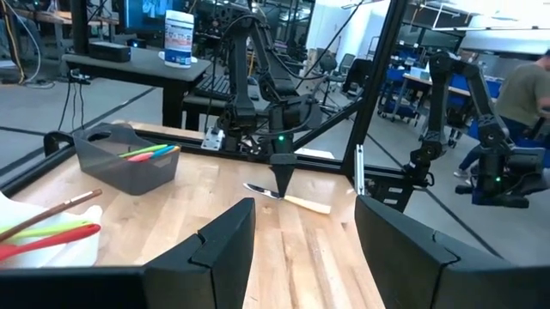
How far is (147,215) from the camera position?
51.3 centimetres

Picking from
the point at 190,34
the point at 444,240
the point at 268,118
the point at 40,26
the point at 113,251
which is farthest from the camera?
the point at 40,26

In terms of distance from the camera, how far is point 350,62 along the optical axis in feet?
16.894

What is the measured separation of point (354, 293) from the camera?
0.439m

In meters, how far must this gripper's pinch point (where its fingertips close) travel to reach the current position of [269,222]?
0.472

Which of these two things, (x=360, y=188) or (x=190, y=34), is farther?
(x=190, y=34)

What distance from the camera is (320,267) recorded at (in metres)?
0.478

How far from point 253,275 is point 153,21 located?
1.070 meters

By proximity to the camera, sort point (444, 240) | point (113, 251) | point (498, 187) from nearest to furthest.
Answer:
point (444, 240) < point (113, 251) < point (498, 187)

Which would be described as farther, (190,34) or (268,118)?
(190,34)

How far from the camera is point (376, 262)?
8.7cm

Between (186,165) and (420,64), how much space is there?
19.326 feet

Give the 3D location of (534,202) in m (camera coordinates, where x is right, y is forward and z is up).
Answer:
(3.017, 3.223, -0.535)

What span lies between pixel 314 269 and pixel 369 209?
41.7cm

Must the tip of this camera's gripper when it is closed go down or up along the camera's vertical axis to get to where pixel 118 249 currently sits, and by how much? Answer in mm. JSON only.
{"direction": "down", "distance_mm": 123}

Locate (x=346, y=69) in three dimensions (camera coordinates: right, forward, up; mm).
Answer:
(1301, 5189, 1652)

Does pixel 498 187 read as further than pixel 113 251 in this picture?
Yes

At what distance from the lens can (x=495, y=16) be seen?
487.0 centimetres

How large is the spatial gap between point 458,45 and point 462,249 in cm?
655.5

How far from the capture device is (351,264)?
0.498 metres

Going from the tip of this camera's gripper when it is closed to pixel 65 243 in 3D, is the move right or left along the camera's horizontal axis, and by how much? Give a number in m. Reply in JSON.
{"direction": "left", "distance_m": 0.256}

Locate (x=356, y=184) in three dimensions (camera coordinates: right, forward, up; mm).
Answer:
(222, 782, -78)

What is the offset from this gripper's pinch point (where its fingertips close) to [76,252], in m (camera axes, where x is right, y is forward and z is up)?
(-0.259, 0.232, -0.099)

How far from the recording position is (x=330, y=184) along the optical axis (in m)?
0.780

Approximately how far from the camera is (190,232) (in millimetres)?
495

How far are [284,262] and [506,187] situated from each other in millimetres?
614

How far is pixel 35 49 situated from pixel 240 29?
14.520 ft
